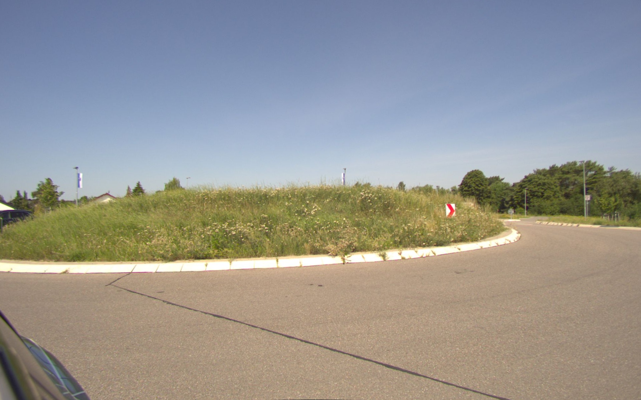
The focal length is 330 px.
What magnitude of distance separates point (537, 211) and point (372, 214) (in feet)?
264

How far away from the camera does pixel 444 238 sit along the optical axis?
29.3ft

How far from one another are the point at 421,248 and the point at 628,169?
91826mm

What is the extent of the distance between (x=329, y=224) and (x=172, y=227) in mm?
4392

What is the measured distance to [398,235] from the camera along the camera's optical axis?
919 cm

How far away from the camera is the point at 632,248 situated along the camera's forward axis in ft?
31.0

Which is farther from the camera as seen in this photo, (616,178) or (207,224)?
(616,178)

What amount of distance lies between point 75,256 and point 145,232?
162cm

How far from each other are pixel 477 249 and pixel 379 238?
9.40 ft

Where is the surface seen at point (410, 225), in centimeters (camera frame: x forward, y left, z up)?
(981, -280, -77)

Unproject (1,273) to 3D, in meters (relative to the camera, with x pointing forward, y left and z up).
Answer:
(7.33, 6.90, -1.60)

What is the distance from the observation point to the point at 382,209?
38.2 feet

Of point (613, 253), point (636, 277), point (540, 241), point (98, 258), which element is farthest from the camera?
point (540, 241)

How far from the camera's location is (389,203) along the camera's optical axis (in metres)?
11.9

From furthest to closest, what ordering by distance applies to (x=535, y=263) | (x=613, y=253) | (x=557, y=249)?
(x=557, y=249), (x=613, y=253), (x=535, y=263)

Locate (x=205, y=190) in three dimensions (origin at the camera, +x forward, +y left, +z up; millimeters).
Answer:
(15051, 4989, 355)

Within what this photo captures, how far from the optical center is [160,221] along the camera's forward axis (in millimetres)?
10592

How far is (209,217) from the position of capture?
32.4ft

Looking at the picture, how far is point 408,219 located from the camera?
967 centimetres

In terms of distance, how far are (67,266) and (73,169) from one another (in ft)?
114

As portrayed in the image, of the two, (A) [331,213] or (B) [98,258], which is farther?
(A) [331,213]

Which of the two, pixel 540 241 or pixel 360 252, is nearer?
pixel 360 252

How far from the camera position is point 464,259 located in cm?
793
